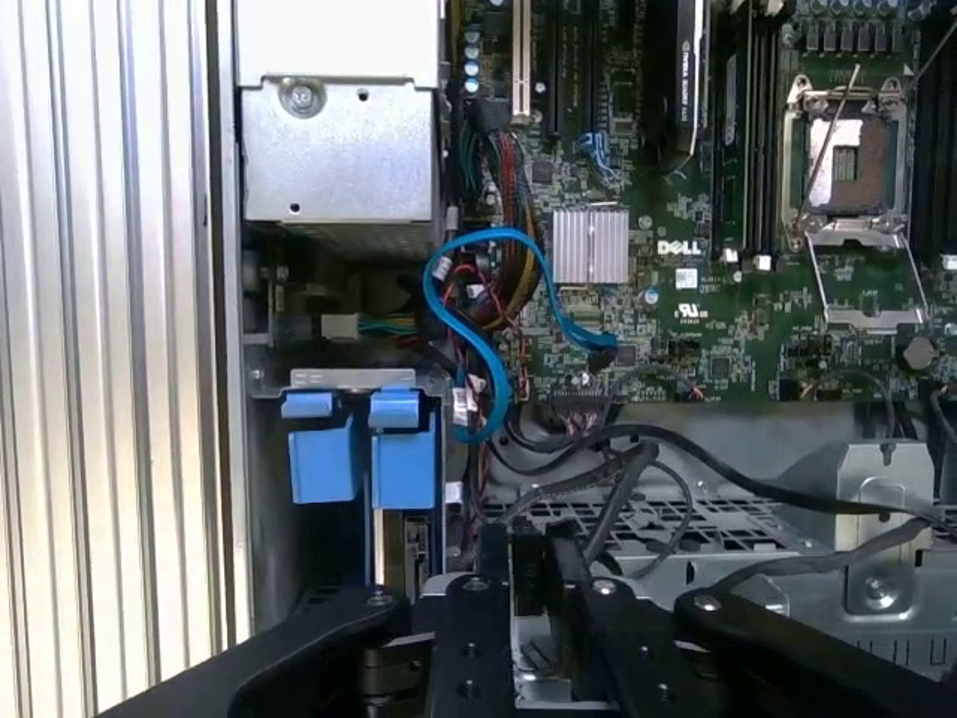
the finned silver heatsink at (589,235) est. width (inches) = 1.7
